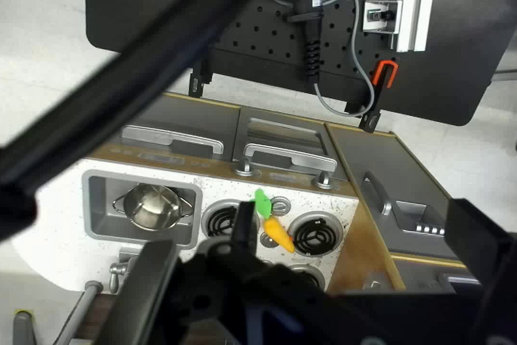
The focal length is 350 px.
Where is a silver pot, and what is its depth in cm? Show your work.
Location: (151, 202)
Endpoints: (130, 190), (176, 224)
Apparent size = √((176 − 130)² + (224 − 190)²) = 57 px
Real size ≈ 12.9 cm
Depth = focal length × real size / apparent size = 350 × 12.9 / 57 = 79.2 cm
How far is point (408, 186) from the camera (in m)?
0.885
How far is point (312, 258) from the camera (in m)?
0.867
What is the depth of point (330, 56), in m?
0.501
